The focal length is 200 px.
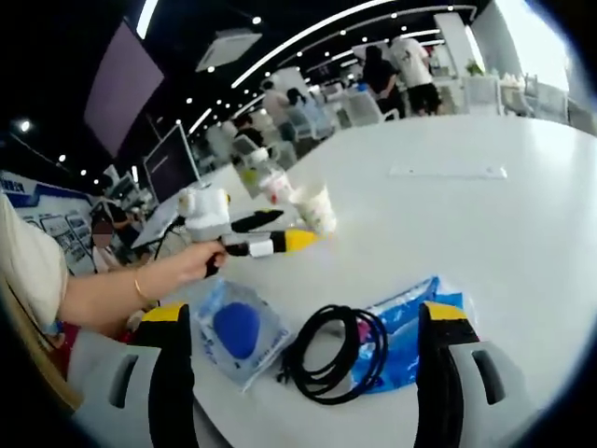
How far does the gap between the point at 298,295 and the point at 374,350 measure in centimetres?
14.5

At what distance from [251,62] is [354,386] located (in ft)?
16.15

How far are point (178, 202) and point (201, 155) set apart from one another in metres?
5.21

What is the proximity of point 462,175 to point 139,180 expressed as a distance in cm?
449.1

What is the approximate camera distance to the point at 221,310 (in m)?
0.28

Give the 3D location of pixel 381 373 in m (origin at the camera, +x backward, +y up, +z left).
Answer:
(-0.132, -0.143, -0.073)

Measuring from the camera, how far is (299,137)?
2.81m

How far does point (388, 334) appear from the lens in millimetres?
154

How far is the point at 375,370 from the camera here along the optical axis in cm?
12.6

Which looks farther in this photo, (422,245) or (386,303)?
(422,245)

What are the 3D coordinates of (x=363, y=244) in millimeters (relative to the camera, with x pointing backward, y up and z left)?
(-297, -37, -95)

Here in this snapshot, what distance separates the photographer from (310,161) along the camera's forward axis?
0.78m

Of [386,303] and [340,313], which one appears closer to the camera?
[340,313]

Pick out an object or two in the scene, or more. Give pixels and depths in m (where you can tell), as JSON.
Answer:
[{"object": "blue packet", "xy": [406, 326], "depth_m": 0.149}, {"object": "black cable", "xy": [335, 353]}, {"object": "blue sponge", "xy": [238, 331], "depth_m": 0.237}]

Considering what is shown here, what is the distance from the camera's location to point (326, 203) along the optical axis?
334mm

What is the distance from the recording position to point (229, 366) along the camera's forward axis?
196mm

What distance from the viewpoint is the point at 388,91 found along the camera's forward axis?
6.013 feet

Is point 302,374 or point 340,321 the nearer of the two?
point 302,374
